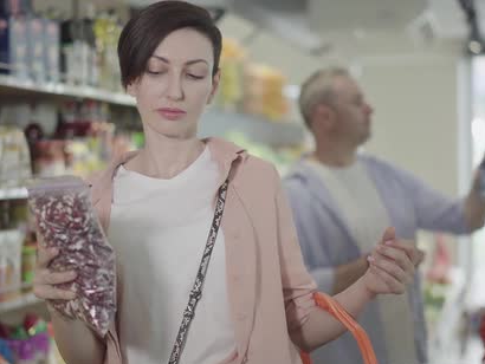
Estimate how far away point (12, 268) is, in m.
3.473
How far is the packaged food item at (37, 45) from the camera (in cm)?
354.9
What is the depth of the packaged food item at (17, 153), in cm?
347.5
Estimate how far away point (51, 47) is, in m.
3.666
